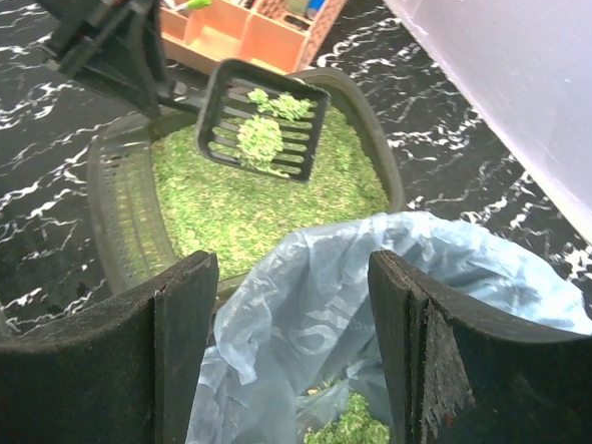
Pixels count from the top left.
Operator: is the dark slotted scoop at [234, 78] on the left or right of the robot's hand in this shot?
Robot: Left
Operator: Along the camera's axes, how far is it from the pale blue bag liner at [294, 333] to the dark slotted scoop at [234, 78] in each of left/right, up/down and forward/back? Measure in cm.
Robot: Left by 5.9 cm; up by 21.9 cm; forward by 8.2 cm
